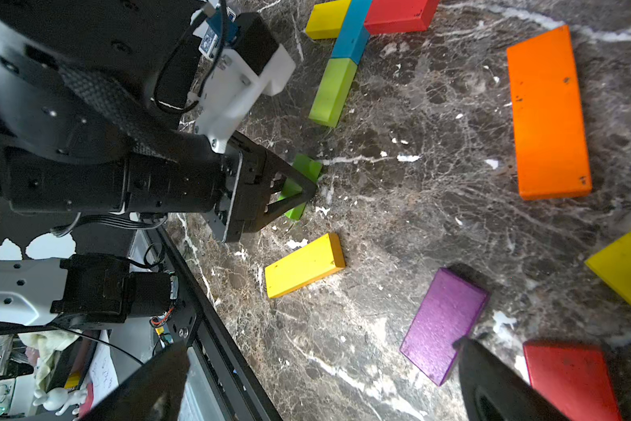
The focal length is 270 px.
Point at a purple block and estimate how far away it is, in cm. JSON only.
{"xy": [444, 324], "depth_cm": 16.1}
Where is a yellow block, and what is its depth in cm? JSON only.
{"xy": [327, 18], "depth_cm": 29.1}
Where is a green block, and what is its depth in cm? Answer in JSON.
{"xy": [305, 167], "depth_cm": 26.8}
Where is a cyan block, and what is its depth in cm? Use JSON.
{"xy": [361, 8], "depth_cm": 25.9}
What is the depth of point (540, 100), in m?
0.150
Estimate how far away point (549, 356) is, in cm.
12.8
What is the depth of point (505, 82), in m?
0.177
